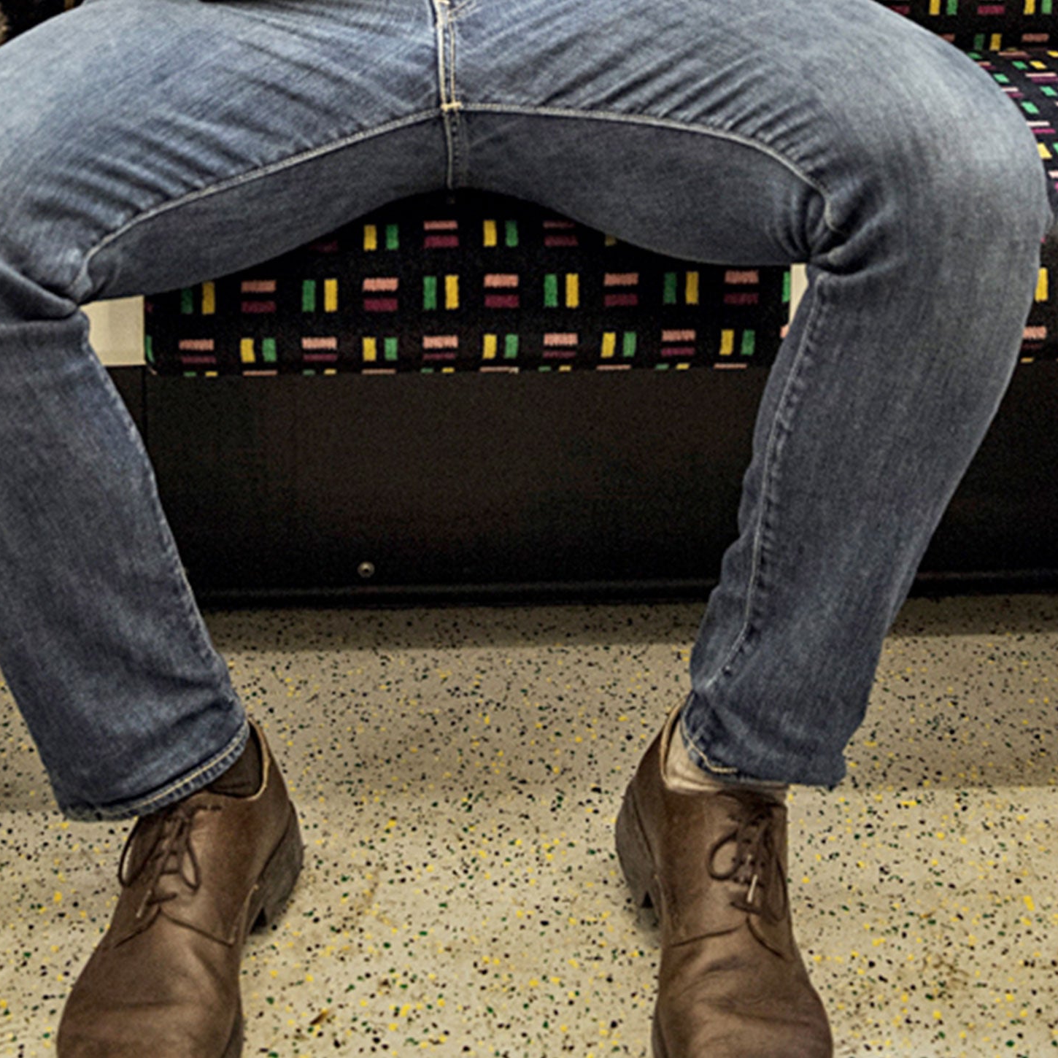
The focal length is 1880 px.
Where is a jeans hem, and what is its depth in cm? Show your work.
Pixel: (168, 789)
Opposite edges: (66, 818), (245, 749)
Size in the image = sqrt((245 - 66)^2 + (818 - 749)^2) = 192 px
Actual size ≈ 13.0 cm
Depth = focal length * actual size / size in the image = 1880 * 13.0 / 192 = 127.3 cm
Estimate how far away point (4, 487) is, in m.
1.188
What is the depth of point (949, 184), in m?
1.170
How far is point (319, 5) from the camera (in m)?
1.294
